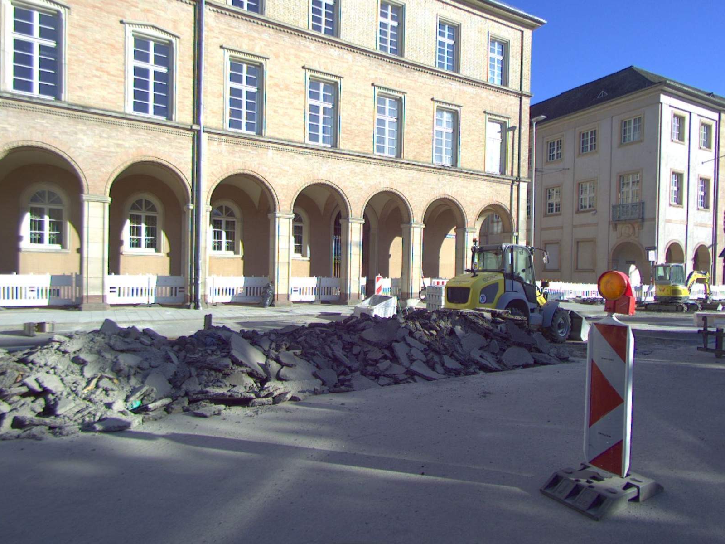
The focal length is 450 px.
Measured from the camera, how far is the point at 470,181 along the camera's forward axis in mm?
21201

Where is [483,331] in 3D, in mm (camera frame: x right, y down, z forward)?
(2212, 1047, 8186)

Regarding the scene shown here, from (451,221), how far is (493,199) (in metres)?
3.22

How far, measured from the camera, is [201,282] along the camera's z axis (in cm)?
1522

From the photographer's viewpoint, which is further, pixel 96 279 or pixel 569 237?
pixel 569 237

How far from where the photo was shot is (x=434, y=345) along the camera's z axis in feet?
24.8

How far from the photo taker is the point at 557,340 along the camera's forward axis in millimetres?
10723

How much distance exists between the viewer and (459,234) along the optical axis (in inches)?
835

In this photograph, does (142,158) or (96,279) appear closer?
(96,279)

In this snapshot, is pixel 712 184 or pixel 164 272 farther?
pixel 712 184

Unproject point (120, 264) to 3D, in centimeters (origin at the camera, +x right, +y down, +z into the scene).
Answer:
(-916, -29, 1669)

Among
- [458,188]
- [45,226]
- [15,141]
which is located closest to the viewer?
[15,141]

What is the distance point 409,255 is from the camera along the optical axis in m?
19.7

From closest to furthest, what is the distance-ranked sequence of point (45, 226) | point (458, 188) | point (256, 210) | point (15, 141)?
point (15, 141), point (45, 226), point (256, 210), point (458, 188)

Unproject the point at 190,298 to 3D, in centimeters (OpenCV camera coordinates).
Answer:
(-582, 88, 1501)

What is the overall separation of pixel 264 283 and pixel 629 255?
92.2ft

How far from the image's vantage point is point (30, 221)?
708 inches

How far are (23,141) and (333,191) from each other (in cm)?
1017

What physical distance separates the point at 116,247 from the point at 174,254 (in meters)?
2.05

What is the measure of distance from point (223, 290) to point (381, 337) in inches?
514

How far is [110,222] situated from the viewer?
16482mm

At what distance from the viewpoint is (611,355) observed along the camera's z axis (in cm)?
317

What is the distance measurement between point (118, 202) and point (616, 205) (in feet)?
99.3
